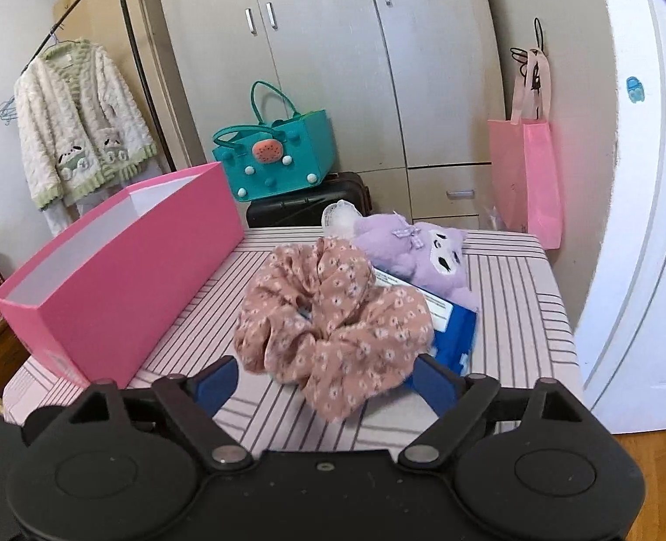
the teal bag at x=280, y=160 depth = 875 millimetres
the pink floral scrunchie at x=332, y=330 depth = 171 millimetres
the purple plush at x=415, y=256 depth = 249 millimetres
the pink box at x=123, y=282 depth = 242 millimetres
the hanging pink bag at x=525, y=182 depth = 550 millimetres
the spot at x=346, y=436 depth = 178 millimetres
